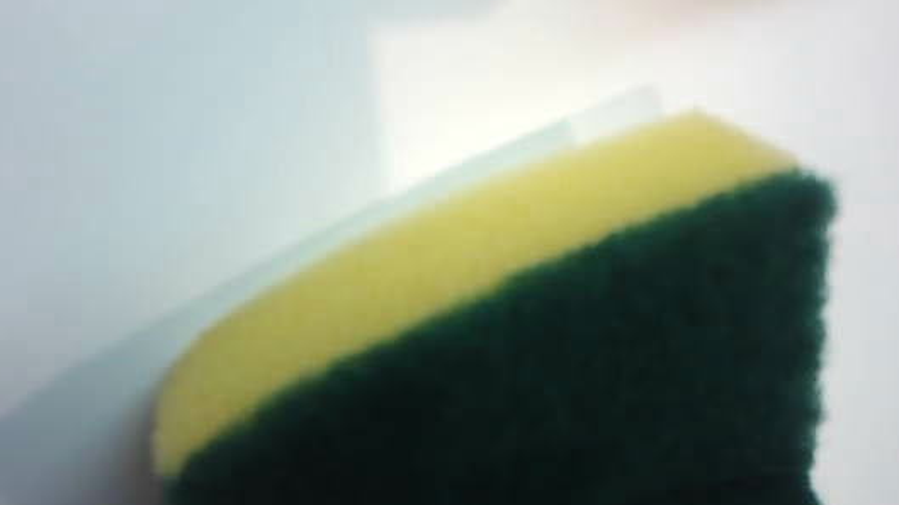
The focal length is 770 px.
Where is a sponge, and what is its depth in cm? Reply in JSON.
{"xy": [541, 391], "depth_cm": 7.0}
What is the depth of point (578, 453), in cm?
7.4
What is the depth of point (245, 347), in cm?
6.8
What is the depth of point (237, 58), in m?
0.074
